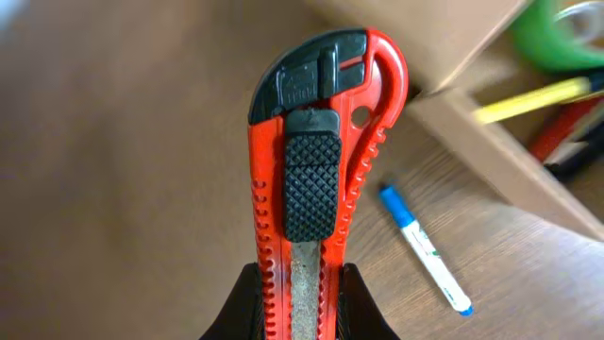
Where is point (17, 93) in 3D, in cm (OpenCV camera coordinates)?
(-29.9, -8.1, 31.8)

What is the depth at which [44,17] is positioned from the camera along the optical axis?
30.3 cm

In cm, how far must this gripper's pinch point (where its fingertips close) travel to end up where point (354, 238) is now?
20.6

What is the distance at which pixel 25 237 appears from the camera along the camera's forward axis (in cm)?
33.9

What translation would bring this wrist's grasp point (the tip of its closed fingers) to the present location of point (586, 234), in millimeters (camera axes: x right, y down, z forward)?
(174, 5, 90)

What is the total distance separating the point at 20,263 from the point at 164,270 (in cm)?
17.6

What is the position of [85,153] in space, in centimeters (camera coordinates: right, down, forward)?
(-22.7, -1.8, 31.7)

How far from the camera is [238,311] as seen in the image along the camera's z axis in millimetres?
65

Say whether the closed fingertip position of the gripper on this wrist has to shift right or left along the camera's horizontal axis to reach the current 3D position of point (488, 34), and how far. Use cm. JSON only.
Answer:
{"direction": "right", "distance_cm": 10.4}

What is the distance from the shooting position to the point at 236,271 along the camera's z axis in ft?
1.026

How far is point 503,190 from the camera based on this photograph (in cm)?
25.3

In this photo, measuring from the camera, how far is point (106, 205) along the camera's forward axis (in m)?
0.322

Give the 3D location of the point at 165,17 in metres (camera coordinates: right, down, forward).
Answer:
(-0.130, -0.146, 0.288)

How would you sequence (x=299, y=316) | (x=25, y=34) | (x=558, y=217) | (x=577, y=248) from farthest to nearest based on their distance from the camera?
(x=25, y=34)
(x=577, y=248)
(x=558, y=217)
(x=299, y=316)

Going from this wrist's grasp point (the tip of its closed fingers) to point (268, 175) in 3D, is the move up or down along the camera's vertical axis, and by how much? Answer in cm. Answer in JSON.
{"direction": "up", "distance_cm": 3.3}

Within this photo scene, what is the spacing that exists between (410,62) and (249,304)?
0.162 m

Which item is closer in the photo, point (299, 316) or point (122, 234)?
point (299, 316)

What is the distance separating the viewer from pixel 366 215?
289 mm

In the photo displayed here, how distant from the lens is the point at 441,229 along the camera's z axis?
282 mm

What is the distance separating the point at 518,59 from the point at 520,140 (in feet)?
0.225

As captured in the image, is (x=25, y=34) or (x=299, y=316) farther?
(x=25, y=34)

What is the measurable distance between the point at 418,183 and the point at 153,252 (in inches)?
10.91

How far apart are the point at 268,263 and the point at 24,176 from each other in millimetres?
384

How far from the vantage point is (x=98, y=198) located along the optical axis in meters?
0.322

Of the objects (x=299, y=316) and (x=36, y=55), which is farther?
(x=36, y=55)

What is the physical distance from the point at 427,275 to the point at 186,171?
25.5 cm

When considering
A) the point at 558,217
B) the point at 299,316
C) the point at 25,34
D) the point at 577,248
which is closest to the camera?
the point at 299,316
